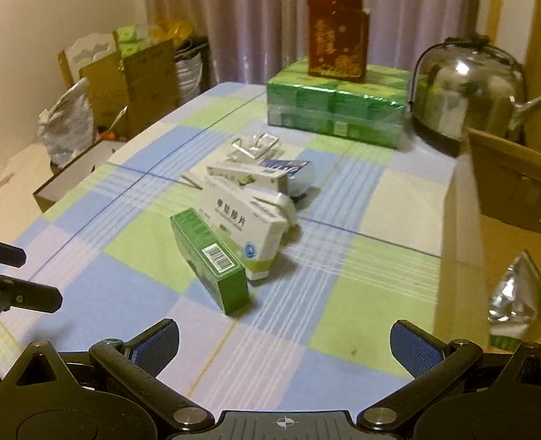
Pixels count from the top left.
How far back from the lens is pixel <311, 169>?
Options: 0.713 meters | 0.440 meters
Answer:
0.440 meters
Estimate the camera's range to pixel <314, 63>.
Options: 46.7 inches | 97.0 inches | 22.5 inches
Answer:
22.5 inches
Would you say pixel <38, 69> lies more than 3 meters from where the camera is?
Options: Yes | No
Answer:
No
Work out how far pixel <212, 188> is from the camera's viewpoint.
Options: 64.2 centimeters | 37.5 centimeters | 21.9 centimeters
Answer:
37.5 centimeters
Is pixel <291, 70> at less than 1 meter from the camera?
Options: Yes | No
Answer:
Yes
